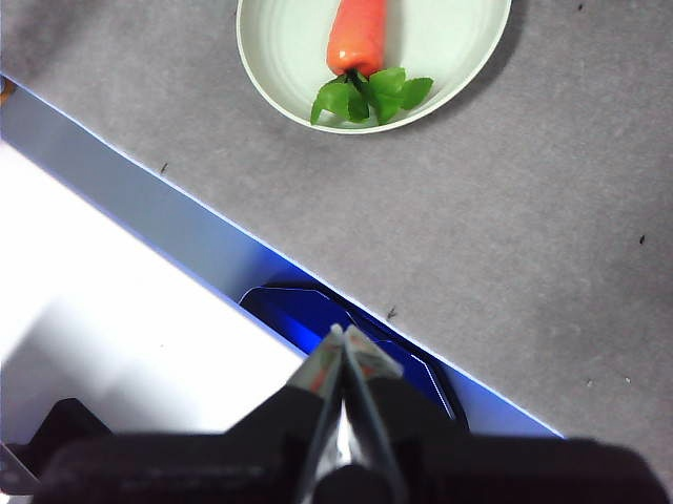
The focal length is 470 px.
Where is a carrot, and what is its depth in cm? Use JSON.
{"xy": [355, 46], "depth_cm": 32.3}
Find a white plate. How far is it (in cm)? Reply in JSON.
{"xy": [443, 39], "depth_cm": 34.6}
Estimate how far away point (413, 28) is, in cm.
35.5
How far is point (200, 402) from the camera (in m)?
0.346
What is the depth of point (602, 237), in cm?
30.0
